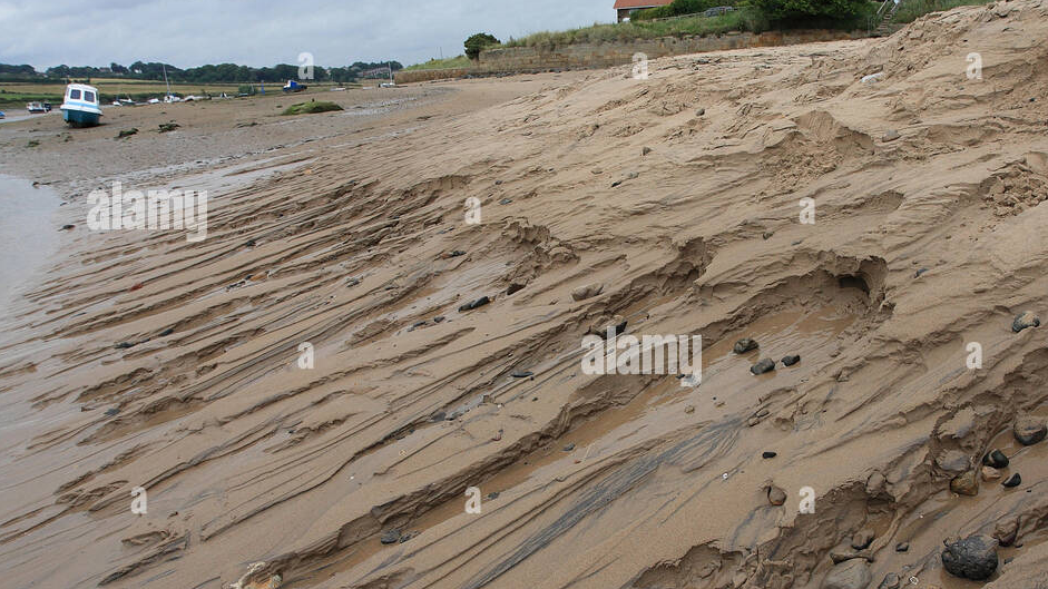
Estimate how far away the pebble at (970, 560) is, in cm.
313.9
